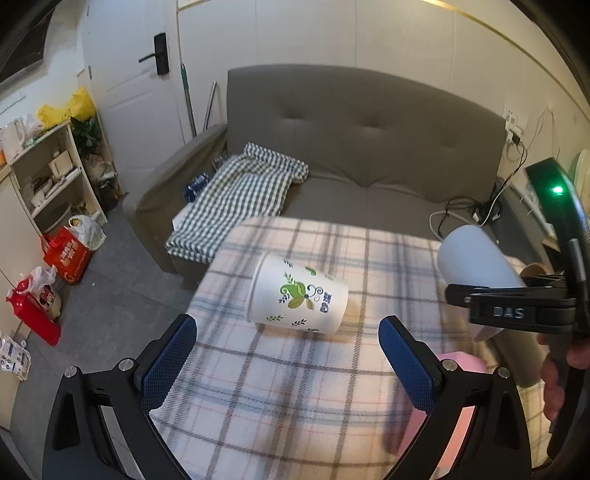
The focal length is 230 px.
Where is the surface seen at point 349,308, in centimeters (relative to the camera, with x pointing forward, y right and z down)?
(23.7, 6.8, 6.0)

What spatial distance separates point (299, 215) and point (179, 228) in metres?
0.36

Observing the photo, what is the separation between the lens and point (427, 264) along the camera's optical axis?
0.28 m

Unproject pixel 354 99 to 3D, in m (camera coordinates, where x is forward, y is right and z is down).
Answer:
(0.643, 0.239, -0.545)

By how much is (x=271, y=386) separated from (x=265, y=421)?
3.4 cm

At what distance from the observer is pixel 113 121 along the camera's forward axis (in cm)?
101.2

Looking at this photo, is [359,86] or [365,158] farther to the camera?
[365,158]

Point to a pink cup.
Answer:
(456, 435)

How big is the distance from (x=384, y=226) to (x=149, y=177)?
2.554 feet

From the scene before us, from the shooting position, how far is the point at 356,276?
267 mm

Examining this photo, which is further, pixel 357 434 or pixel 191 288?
pixel 191 288

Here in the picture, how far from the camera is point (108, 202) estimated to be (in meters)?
1.33

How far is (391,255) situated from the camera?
11.38 inches

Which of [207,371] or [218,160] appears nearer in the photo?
[207,371]

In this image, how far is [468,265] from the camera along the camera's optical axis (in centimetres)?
15.8

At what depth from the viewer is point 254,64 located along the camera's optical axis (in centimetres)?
69.3

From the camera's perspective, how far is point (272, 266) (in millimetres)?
189

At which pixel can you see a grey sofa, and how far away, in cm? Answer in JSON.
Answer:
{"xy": [369, 148], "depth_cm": 73.2}

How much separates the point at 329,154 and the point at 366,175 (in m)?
0.16

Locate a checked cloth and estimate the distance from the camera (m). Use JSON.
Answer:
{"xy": [240, 199], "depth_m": 0.662}
